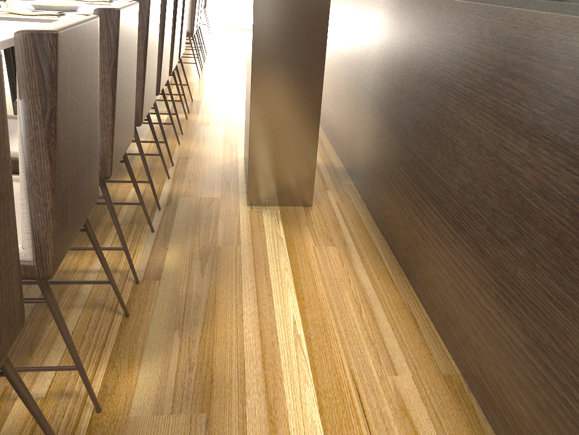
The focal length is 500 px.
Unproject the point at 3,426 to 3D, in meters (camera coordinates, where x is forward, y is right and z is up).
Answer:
(1.19, -0.68, -0.55)

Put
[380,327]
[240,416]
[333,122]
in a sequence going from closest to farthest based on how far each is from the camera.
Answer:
[240,416]
[380,327]
[333,122]

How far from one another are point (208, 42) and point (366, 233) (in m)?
6.06

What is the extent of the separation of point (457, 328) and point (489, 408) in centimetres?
24

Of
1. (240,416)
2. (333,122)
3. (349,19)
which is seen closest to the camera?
(240,416)

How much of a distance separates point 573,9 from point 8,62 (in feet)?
9.18

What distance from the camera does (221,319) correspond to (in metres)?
1.61

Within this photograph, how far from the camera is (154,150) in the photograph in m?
3.03

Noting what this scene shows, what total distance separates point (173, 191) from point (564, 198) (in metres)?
1.86

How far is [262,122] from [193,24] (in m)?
3.11

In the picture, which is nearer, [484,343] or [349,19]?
[484,343]

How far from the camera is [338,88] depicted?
10.3 feet

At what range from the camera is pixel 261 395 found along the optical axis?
1332mm

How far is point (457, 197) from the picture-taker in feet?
4.89

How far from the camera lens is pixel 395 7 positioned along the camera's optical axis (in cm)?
208

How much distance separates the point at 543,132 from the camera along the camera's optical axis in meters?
1.09

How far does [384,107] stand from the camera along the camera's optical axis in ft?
7.22

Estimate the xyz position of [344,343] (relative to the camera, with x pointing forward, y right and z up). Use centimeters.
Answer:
(154, 17, -45)

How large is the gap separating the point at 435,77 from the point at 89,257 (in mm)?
1407

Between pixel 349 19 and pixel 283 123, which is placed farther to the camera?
pixel 349 19

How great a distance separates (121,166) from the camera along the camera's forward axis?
2.76 metres

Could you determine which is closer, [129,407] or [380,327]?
[129,407]

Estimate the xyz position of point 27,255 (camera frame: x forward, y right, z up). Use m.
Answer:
(1.05, -0.55, -0.12)
